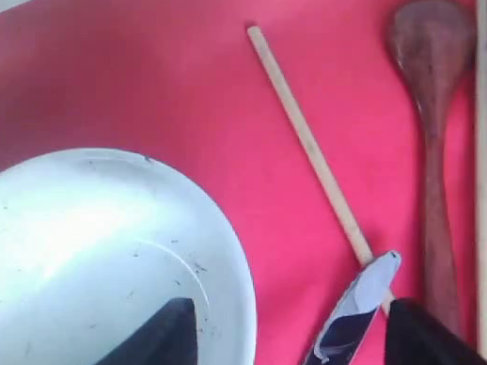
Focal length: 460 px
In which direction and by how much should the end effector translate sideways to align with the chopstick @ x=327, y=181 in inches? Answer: 0.7 in to the right
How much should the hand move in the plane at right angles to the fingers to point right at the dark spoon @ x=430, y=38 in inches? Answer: 2.5 in to the right, 2.7 in up
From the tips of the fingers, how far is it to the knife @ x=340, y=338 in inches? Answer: 2.8 in
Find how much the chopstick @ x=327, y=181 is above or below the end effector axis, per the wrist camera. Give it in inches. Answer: 0.4 in up
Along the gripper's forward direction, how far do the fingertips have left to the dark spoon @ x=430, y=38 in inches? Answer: 5.0 in
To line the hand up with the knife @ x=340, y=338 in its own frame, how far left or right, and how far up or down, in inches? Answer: 0.8 in to the right, 1.7 in down
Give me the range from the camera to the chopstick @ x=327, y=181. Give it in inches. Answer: 8.2 in
